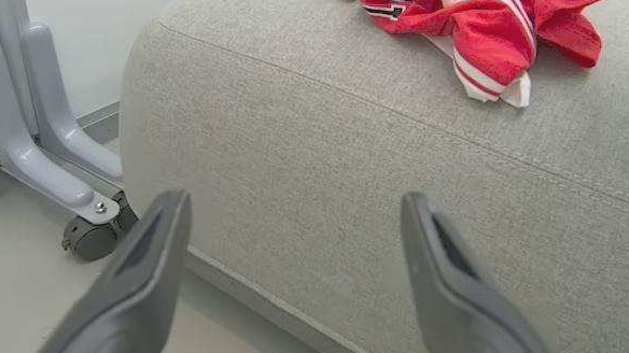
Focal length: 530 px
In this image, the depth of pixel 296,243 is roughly 0.438 m.
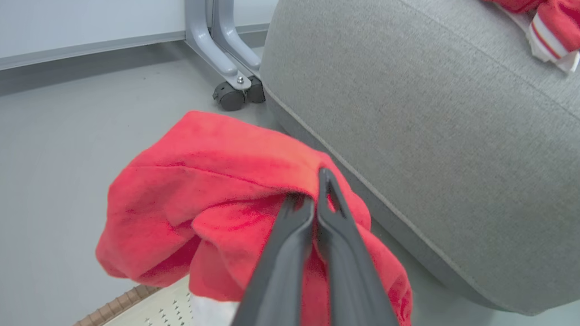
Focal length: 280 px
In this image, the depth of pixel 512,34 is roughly 0.267 m.
